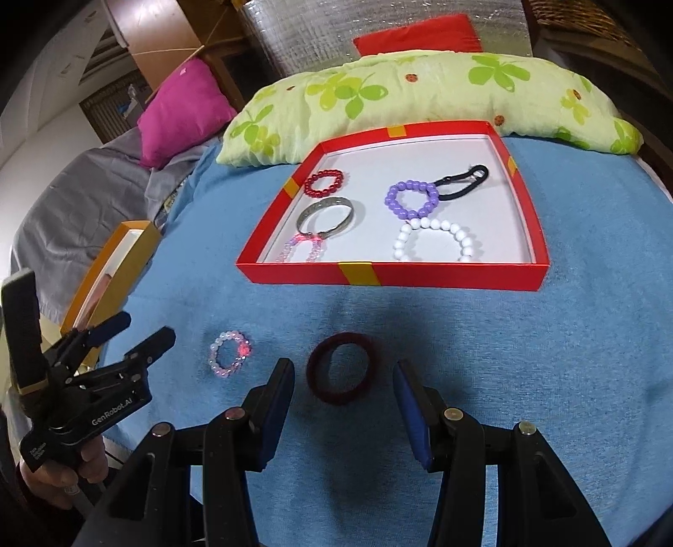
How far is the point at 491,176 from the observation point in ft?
0.738

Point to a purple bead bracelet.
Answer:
(412, 200)

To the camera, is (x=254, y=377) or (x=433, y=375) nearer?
(x=433, y=375)

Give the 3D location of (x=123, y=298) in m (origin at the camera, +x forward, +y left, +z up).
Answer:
(0.417, 0.476, -0.003)

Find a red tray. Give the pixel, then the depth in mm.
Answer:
(391,276), 185 mm

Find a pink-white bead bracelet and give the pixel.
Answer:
(230, 353)

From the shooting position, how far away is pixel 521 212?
0.183m

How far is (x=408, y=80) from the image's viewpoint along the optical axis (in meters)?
0.275

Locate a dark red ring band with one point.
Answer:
[339,368]

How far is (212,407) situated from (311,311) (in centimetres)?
12.6

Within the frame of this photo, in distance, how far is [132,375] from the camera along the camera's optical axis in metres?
0.121

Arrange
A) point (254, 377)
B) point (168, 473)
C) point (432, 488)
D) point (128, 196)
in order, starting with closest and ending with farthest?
1. point (168, 473)
2. point (432, 488)
3. point (254, 377)
4. point (128, 196)

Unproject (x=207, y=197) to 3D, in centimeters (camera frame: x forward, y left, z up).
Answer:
(51.3, 31.0, 23.2)

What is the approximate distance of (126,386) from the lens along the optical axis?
112mm

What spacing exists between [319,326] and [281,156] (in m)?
0.359

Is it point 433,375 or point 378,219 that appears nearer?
point 433,375

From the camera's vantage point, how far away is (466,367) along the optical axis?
143 millimetres

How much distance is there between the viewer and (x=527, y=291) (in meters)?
0.152

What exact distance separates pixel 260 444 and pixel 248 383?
13.9 cm

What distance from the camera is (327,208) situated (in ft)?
0.932

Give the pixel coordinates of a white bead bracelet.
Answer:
(437,239)

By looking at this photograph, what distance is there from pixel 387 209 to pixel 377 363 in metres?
0.155
